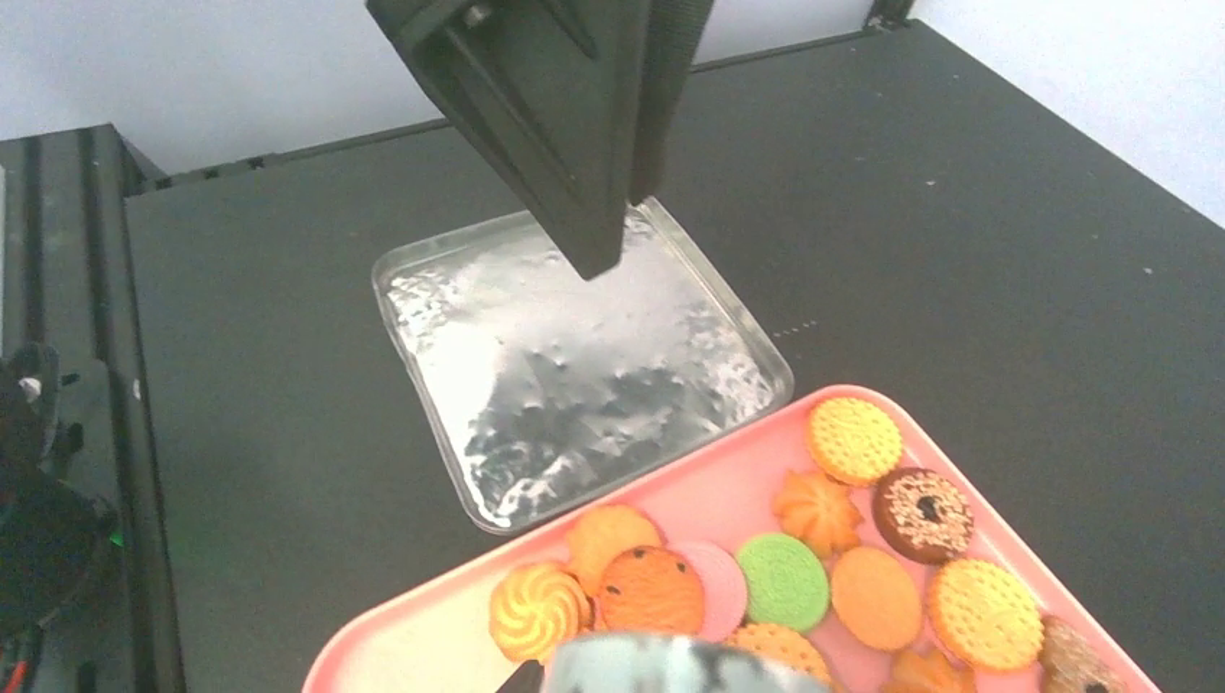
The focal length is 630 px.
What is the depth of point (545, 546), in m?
0.27
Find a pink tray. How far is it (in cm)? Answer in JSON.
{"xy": [415, 646], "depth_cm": 24.8}
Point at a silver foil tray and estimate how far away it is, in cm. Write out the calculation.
Location: (584, 378)
Edges: (425, 403), (720, 277)
Apparent size = sqrt((720 - 425)**2 + (403 - 277)**2) = 321 px
Real size ~ 18.6 cm
Distance from the camera = focal length * real size / apparent size = 630 * 18.6 / 321 = 36.5 cm
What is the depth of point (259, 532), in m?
0.27
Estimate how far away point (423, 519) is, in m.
0.28
